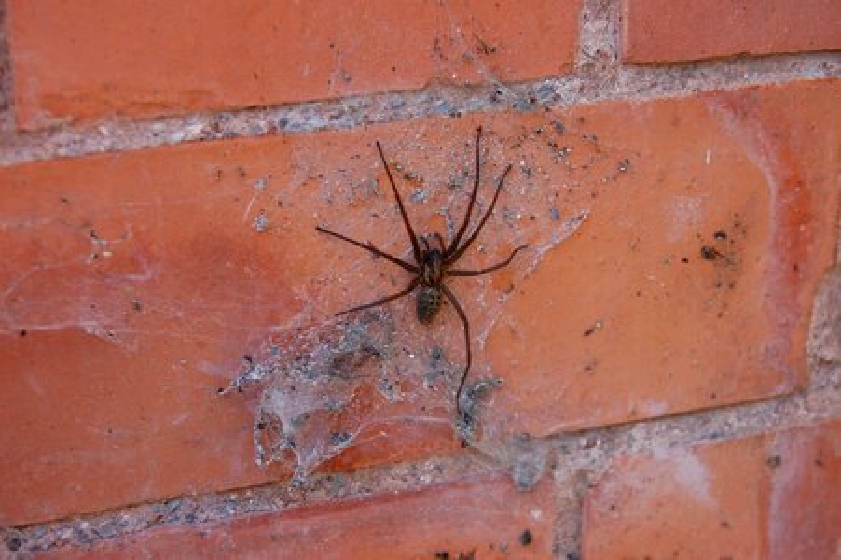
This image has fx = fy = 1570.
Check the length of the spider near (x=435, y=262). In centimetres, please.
Around 5.4 centimetres, longest side.
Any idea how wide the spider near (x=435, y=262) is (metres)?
Something like 0.037 metres.
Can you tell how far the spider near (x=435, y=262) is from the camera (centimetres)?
I'd say 29.6 centimetres.
